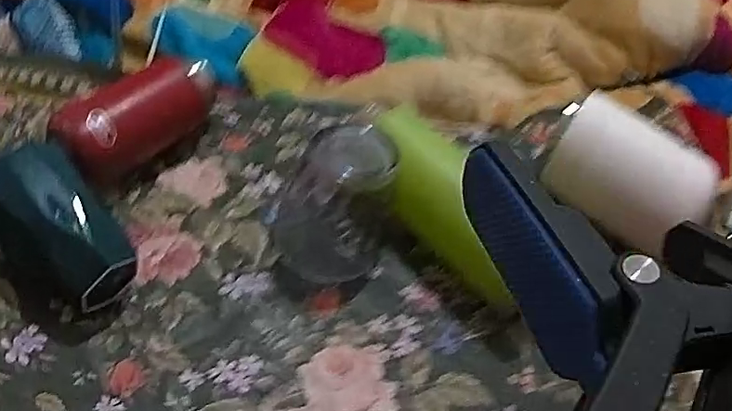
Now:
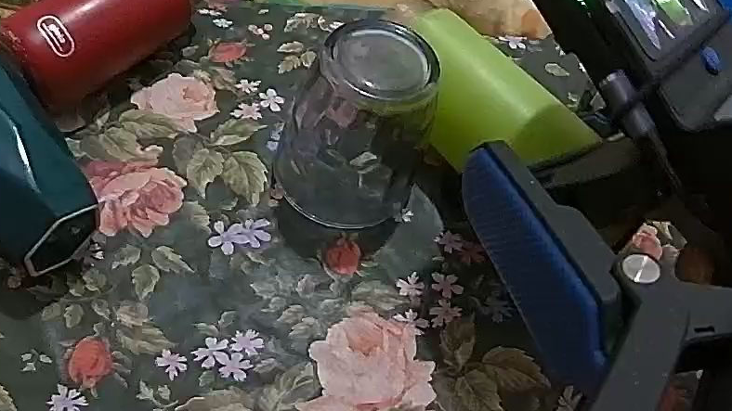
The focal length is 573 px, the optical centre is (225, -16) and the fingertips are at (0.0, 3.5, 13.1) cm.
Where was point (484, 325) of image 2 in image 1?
[437, 356]
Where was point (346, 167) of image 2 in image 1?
[329, 232]
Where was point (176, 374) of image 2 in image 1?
[194, 387]
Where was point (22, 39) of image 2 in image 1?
[74, 131]
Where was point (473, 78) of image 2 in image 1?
[430, 166]
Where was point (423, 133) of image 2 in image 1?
[387, 205]
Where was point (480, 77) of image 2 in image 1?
[437, 166]
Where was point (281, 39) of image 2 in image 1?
[279, 133]
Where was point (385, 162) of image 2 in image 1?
[359, 229]
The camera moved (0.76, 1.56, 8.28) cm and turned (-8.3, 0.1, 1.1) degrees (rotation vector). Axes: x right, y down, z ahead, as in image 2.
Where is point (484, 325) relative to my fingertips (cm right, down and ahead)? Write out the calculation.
Same point in image 1: (437, 356)
Lens distortion: too large to triangulate
Depth by eye ~ 21.1 cm
Right of the camera ~ 12.0 cm
Down from the camera ~ 15.9 cm
Offset = (right, down, depth) - fingertips = (12.0, 15.9, 21.1) - (0.0, 3.5, 13.1) = (12.0, 12.4, 8.0) cm
Would closing now pinch that exact spot? no
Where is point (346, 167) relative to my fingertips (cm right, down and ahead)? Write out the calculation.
Same point in image 1: (329, 232)
Lens distortion: too large to triangulate
Depth by eye ~ 23.7 cm
Right of the camera ~ 5.3 cm
Down from the camera ~ 8.0 cm
Offset = (right, down, depth) - fingertips = (5.3, 8.0, 23.7) - (0.0, 3.5, 13.1) = (5.3, 4.5, 10.6) cm
Would closing now pinch that exact spot? no
